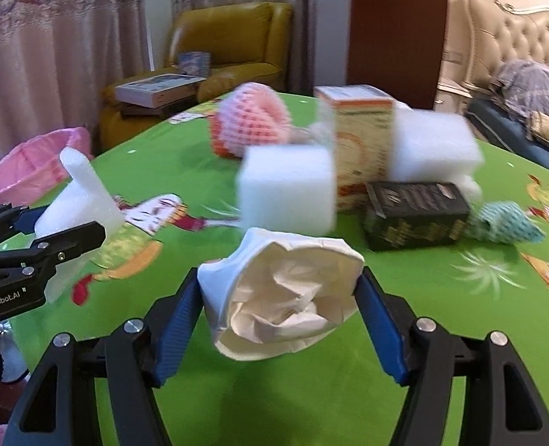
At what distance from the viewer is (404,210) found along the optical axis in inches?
6.85

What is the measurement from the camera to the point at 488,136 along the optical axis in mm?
1117

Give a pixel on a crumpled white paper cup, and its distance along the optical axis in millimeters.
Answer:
(281, 297), 106 millimeters

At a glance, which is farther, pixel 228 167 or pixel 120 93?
pixel 120 93

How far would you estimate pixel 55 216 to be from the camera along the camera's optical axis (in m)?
0.138

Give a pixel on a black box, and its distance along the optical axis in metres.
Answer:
[417, 215], 0.171 metres

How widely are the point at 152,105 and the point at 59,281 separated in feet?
3.506

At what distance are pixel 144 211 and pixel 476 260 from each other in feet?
1.017

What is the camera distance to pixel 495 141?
1.038 m

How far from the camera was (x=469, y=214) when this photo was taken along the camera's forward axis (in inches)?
6.74

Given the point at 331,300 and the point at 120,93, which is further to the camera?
the point at 120,93

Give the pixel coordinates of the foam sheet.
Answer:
(80, 197)

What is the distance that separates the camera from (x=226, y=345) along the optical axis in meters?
0.103

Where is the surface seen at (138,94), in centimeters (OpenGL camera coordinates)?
(-61.2, 56.1, -99.0)

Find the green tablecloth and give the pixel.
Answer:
[456, 310]

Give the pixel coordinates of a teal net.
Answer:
(508, 220)

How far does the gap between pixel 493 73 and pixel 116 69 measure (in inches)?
95.33

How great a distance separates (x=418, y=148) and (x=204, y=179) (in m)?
0.212

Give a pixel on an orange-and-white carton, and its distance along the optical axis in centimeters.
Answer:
[358,145], 19.3 centimeters

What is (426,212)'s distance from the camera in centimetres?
17.2

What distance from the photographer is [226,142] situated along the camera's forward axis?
0.285 m

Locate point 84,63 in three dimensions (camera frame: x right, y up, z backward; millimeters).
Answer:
(-1066, 854, -1011)

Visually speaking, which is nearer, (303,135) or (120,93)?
(303,135)
